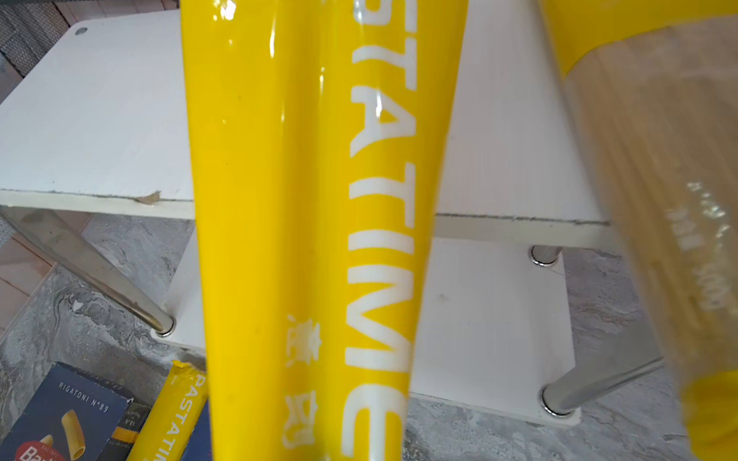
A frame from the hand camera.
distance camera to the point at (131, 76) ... 24.8 centimetres.
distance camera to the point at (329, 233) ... 6.9 centimetres.
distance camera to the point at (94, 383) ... 38.9 centimetres.
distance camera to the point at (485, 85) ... 20.6 centimetres.
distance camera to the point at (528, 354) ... 41.0 centimetres.
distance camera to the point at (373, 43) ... 6.9 centimetres.
